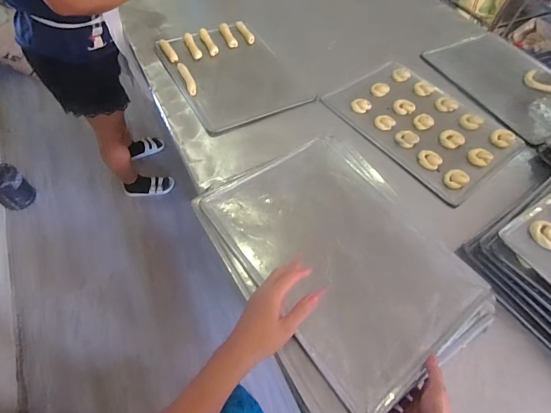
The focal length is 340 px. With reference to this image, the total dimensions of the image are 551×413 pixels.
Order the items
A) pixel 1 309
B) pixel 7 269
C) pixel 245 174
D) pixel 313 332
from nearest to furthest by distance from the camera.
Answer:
pixel 313 332
pixel 245 174
pixel 1 309
pixel 7 269

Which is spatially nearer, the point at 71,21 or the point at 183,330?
the point at 71,21

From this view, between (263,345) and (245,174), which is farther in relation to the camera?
(245,174)

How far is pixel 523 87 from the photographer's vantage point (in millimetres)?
1064

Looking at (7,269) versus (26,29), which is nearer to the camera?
(26,29)

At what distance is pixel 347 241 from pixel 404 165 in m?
0.325

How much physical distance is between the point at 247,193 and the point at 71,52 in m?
0.814

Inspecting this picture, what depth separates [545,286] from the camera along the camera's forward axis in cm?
62.2

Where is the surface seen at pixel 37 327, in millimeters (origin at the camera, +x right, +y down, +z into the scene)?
(-943, 470, 1397)

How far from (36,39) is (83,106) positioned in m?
0.250

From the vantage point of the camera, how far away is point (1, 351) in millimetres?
1249

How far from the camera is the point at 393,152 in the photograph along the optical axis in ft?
2.881

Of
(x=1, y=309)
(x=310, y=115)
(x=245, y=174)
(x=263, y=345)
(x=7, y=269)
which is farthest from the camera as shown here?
(x=7, y=269)

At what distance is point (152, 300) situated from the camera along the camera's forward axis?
1455 millimetres

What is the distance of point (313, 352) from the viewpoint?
0.547m

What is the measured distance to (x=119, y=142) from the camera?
1.425m

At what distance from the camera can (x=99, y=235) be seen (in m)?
1.632

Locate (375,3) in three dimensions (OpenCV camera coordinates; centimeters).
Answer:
(40.7, -82.6, 132.3)

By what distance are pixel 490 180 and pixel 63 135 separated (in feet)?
6.939

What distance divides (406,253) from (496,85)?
79.6 cm

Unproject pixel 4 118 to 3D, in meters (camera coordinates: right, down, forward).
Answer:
(-1.684, -0.551, 2.060)

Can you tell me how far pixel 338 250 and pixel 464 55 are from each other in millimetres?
918

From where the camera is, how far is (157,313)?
56.62 inches
